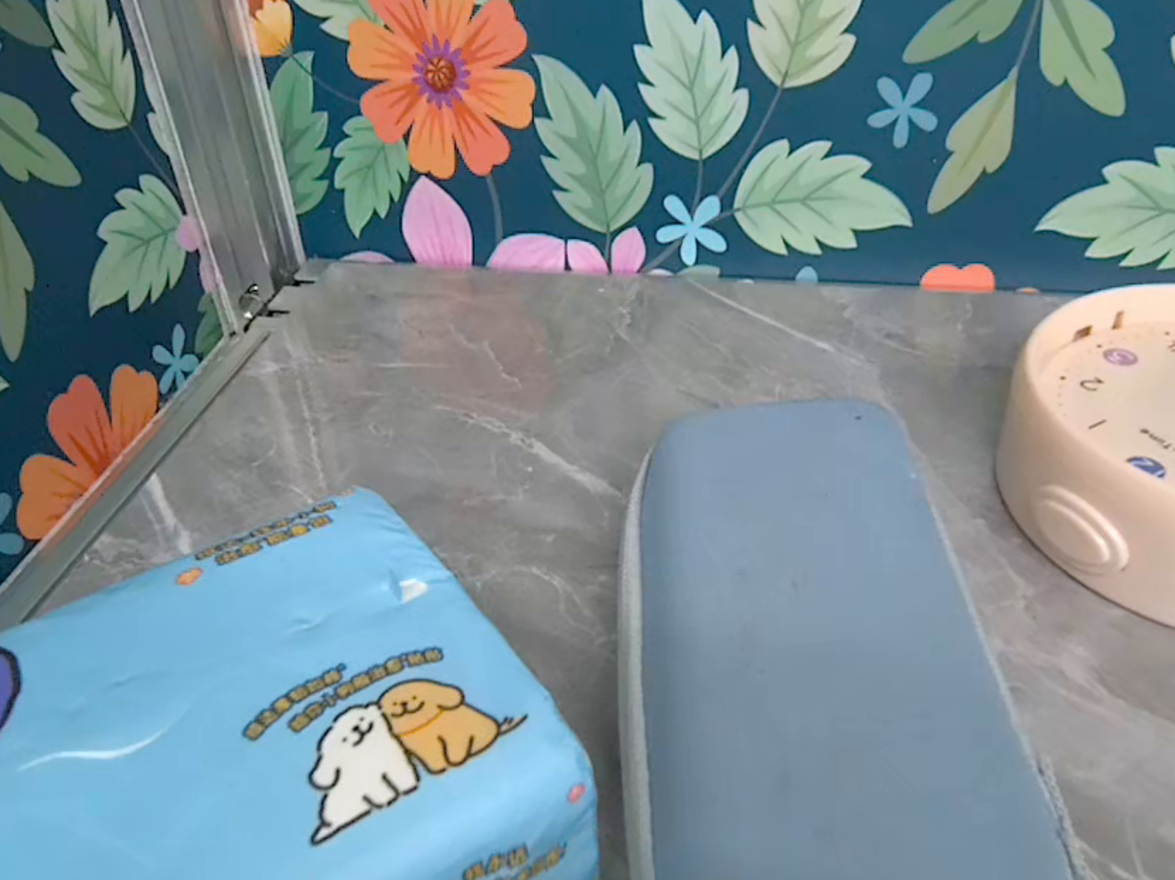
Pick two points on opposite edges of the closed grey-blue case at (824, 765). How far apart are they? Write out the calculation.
Actual size: about 8.3 cm
Opposite edges: (622, 821), (1014, 713)
Size in the image = sqrt((1014 - 622)^2 + (821 - 713)^2) = 407 px
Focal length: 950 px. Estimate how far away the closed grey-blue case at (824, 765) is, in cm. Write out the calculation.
Depth = focal length * actual size / size in the image = 950 * 8.3 / 407 = 19.4 cm
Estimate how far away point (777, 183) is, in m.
0.437
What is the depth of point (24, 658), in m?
0.191
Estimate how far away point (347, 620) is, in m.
0.193
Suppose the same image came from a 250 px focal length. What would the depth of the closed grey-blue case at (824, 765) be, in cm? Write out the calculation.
Depth = focal length * actual size / size in the image = 250 * 8.3 / 407 = 5.1 cm
